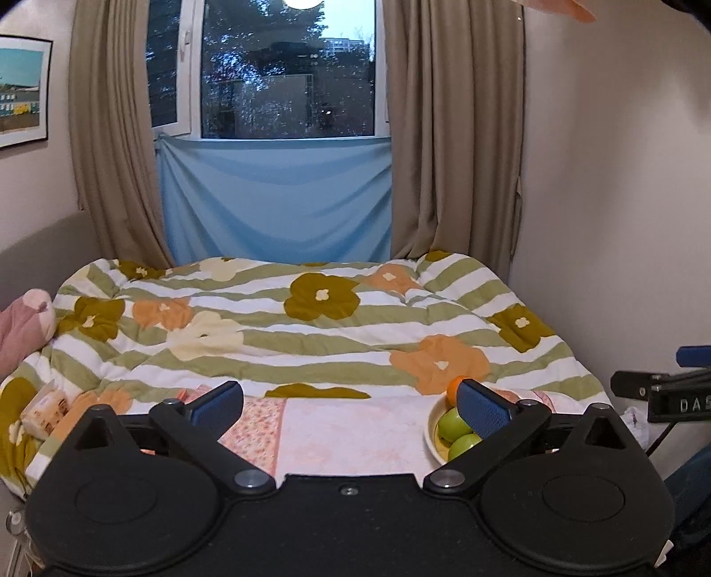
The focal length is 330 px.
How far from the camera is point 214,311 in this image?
1.07 m

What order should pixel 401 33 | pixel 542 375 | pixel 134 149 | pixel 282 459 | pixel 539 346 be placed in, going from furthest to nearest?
pixel 134 149, pixel 401 33, pixel 539 346, pixel 542 375, pixel 282 459

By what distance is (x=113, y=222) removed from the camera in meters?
1.27

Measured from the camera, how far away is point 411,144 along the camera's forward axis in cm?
123.0

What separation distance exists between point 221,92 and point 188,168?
41.2 cm

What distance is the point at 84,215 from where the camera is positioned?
117.6 centimetres

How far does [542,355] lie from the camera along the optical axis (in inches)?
33.75

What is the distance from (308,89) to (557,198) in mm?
1208

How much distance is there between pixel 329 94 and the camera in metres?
1.32

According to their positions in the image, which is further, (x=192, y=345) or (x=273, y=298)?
(x=273, y=298)

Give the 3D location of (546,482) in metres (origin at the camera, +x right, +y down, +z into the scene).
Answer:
(0.041, 0.036, 0.053)

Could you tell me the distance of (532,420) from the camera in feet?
0.28

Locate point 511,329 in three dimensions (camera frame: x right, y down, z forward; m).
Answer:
(0.542, 0.067, 1.024)

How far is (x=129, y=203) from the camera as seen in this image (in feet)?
4.09

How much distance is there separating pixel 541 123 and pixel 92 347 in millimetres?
1897

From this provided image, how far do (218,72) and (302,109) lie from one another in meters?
0.47

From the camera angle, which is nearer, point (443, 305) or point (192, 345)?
point (192, 345)

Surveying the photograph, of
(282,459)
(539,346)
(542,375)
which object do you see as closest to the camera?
(282,459)

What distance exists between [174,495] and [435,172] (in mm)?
1381

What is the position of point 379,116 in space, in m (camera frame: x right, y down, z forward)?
(0.139, -0.917, 1.385)

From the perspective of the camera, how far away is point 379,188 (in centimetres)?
153.9

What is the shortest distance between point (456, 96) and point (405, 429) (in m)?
1.30
